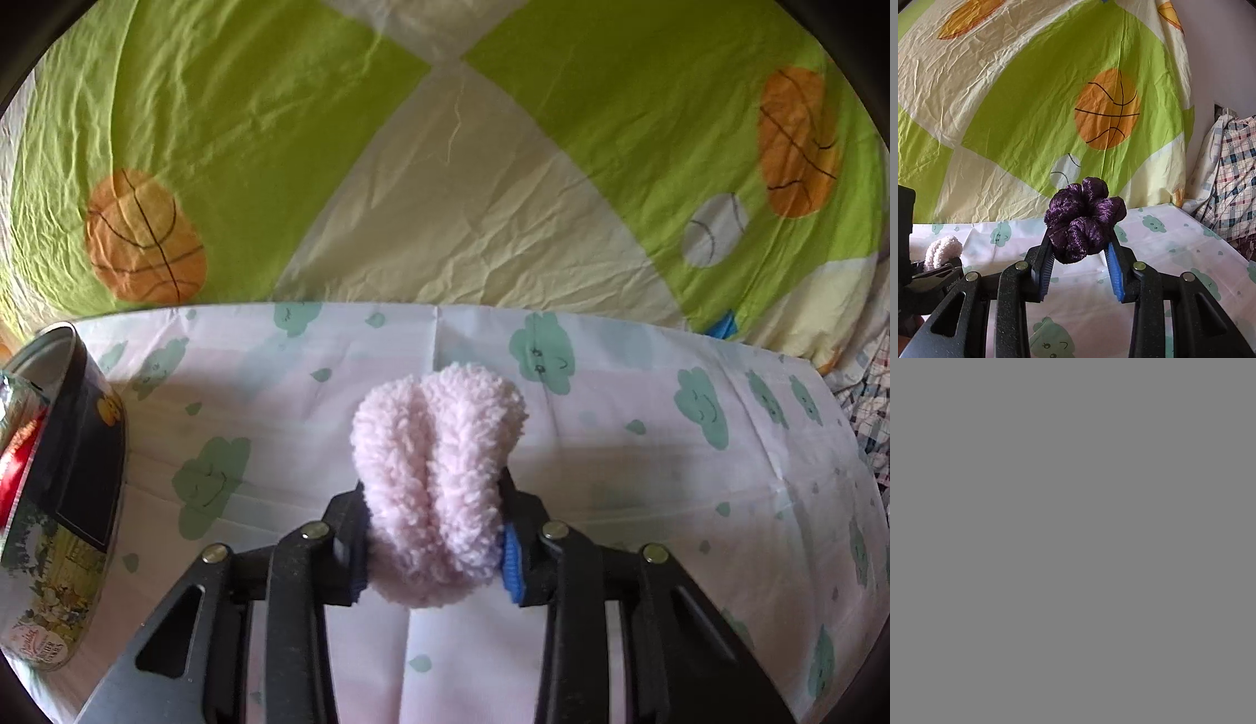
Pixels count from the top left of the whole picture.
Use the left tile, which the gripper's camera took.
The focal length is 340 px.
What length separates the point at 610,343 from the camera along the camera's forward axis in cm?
22.0

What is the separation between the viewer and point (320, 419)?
17.6 cm

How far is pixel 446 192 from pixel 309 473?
0.598ft

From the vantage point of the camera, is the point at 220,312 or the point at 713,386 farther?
the point at 220,312

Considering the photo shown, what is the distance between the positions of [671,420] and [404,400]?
174 mm

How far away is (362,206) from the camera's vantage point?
0.20 meters

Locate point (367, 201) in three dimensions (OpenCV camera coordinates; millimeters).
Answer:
(-44, -116, 197)

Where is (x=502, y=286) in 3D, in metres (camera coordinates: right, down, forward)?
(0.051, -0.071, 0.245)

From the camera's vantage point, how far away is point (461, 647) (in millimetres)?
98

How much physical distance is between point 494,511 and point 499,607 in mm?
59

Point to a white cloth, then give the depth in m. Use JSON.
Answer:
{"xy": [638, 473], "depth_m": 0.151}

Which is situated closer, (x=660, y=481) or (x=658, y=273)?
(x=660, y=481)

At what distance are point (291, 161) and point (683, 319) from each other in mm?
327

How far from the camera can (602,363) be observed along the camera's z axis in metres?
0.21

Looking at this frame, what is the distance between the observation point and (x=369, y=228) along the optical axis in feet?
0.70

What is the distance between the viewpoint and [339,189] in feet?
0.61

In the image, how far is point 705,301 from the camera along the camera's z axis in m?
0.22
